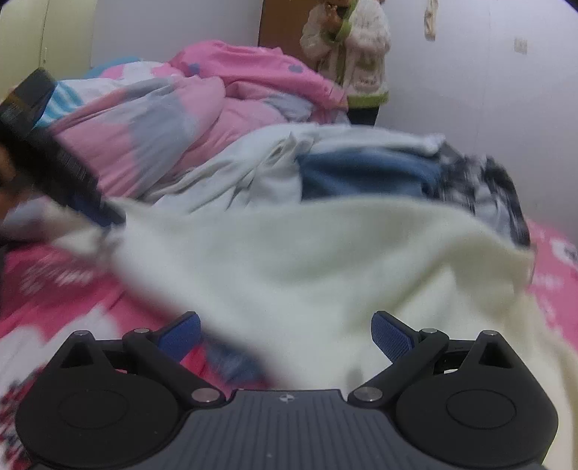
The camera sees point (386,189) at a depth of 11.3 inches.
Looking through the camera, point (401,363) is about 2.6 inches away.
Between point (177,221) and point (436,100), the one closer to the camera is point (177,221).
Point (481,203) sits 11.3 inches from the camera.
